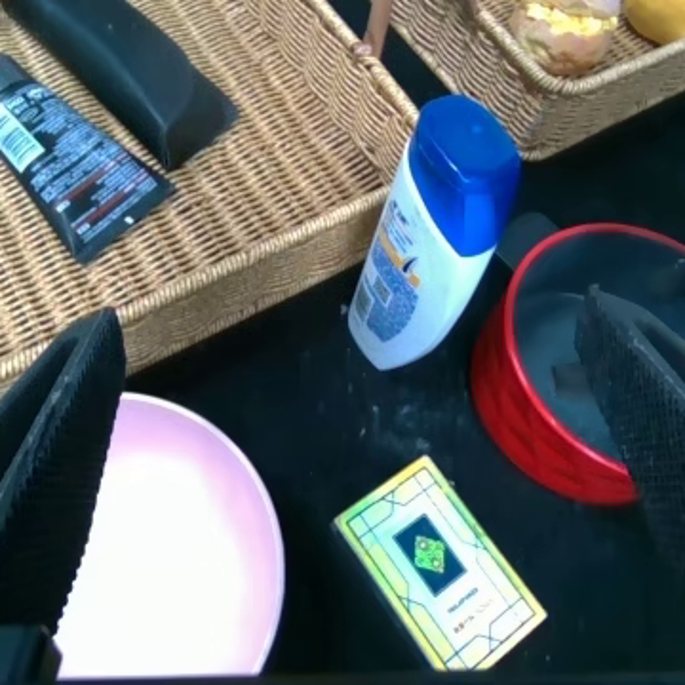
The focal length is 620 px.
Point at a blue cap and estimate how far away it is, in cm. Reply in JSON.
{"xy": [461, 149], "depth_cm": 22.4}
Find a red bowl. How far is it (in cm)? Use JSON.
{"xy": [537, 440], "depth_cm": 30.9}
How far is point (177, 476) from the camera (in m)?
0.299
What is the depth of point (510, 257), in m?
0.334
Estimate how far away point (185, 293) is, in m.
0.302
